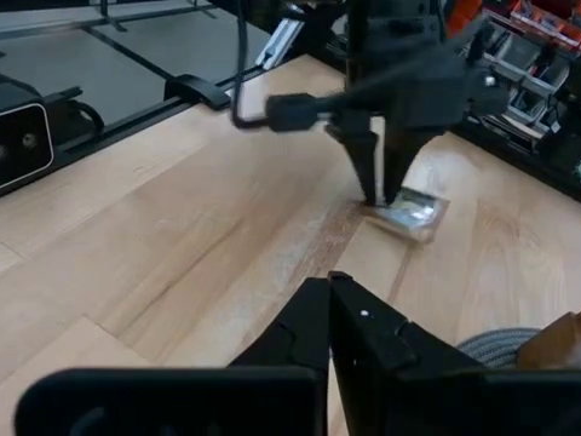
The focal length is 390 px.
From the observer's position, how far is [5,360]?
6.60 inches

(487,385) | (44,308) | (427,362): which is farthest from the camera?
(44,308)

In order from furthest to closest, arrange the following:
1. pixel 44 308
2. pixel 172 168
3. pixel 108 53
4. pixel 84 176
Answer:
pixel 108 53 > pixel 172 168 > pixel 84 176 > pixel 44 308

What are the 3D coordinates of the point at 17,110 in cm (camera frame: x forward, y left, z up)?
(21.0, 14.4, 5.7)

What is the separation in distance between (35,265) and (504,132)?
521mm

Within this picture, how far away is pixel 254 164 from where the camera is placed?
32.6 centimetres

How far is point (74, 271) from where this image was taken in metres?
0.207

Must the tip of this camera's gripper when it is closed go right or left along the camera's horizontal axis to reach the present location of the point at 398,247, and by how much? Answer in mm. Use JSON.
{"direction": "right", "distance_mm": 73}

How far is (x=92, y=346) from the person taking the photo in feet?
0.600

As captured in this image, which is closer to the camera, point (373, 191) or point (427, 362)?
point (427, 362)

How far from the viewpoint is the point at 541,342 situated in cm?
24.8

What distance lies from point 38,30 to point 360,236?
90.07 inches

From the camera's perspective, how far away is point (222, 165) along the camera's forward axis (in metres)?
0.311

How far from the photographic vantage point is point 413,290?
0.279 m

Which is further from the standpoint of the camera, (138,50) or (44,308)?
(138,50)

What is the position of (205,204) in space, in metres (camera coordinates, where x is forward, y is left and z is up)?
(0.275, 0.059, 0.010)

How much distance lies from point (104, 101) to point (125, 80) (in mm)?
230

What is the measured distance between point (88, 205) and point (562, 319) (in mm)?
299

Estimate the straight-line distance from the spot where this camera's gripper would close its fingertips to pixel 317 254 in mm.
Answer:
165

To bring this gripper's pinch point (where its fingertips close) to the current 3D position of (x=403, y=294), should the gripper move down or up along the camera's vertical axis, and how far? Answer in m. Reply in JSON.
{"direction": "down", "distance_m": 0.033}

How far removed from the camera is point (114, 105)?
1717 mm

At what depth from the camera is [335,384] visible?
20.7 centimetres

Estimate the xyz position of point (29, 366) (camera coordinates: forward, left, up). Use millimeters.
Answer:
(169, 112, -64)

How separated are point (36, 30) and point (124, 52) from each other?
39.9 cm

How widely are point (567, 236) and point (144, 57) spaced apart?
217.7cm

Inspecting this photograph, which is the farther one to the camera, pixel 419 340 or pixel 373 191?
pixel 373 191

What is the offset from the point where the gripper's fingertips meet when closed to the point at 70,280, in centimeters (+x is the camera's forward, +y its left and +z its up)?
(9.4, 12.4, -1.3)
